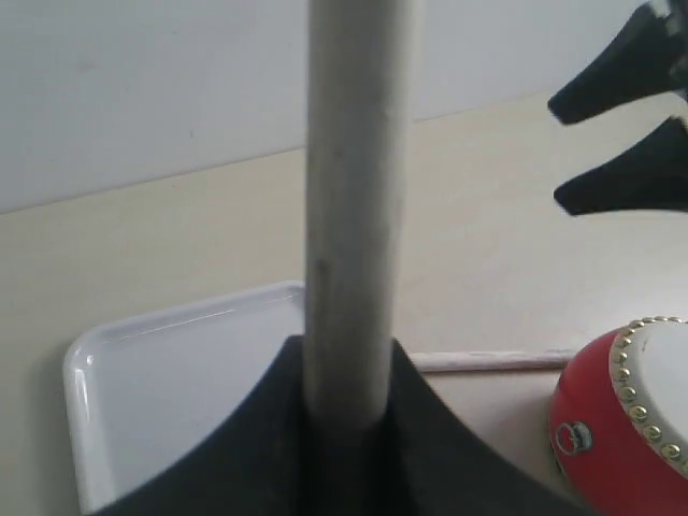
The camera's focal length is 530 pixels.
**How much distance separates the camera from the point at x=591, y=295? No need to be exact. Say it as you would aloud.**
Fifty-two centimetres.

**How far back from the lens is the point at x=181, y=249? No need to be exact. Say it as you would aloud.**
Forty-six centimetres.

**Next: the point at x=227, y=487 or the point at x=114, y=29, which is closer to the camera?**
The point at x=227, y=487.

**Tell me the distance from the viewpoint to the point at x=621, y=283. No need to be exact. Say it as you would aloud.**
Fifty-four centimetres.

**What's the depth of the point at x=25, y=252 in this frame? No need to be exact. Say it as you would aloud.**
Forty-two centimetres.

